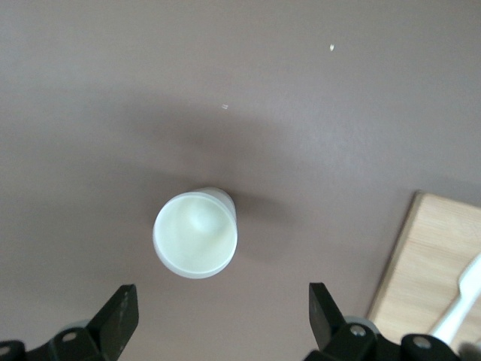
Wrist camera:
The axial distance from the jaws to the cup @ (196, 223) is 0.172 m.
Measured sideways from the fingers, the position of the cup @ (196, 223) is 0.040 m left.
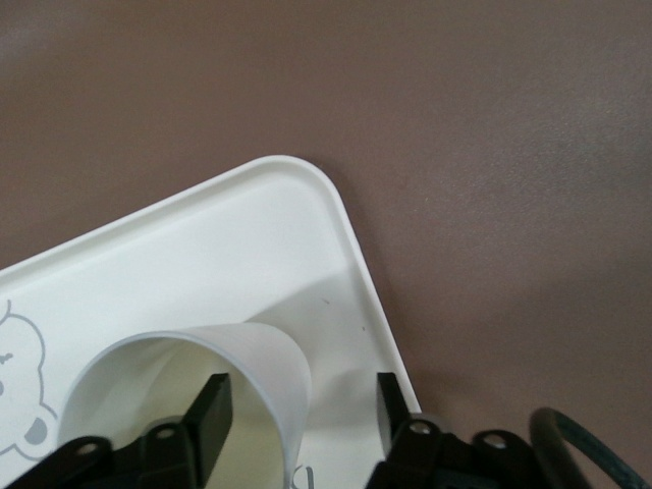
The axial distance from the jaws to the tray @ (252, 245) is 0.044 m.
Measured sideways from the fingers, the position of the tray @ (252, 245) is 0.028 m left.
